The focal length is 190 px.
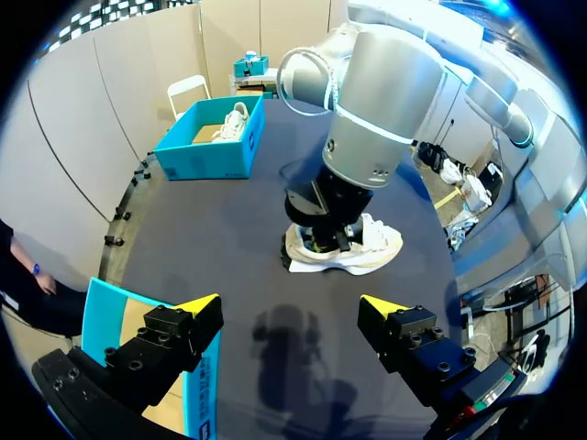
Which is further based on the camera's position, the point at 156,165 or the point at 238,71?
the point at 156,165

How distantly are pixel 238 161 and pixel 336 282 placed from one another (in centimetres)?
41.2

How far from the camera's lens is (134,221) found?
1.38 metres

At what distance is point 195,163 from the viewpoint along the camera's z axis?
514mm

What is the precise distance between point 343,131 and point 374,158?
0.141ft

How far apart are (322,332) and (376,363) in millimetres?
151

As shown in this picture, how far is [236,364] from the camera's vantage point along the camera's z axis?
31.3 centimetres

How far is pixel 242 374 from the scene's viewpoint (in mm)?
301

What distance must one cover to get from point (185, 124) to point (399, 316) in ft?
2.75

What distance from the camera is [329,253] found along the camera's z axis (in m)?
0.36

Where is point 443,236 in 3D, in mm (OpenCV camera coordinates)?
(494, 40, 487)

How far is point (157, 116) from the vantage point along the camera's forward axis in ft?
5.75

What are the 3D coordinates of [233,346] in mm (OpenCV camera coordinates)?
(-121, 253, 334)

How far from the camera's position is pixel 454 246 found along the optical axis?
3.012 feet

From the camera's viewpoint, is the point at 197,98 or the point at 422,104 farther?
the point at 197,98

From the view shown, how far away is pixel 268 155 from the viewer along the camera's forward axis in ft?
2.10

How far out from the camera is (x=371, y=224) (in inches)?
15.26

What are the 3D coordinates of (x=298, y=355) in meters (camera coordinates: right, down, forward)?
(0.015, 0.266, 0.331)

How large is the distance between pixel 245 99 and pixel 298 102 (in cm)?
37.4

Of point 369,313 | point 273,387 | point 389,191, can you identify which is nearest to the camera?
point 369,313

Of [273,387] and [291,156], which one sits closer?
[273,387]

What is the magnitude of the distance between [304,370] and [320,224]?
0.988 ft

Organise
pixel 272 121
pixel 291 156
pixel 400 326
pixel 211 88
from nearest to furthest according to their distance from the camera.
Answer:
pixel 400 326 → pixel 291 156 → pixel 272 121 → pixel 211 88
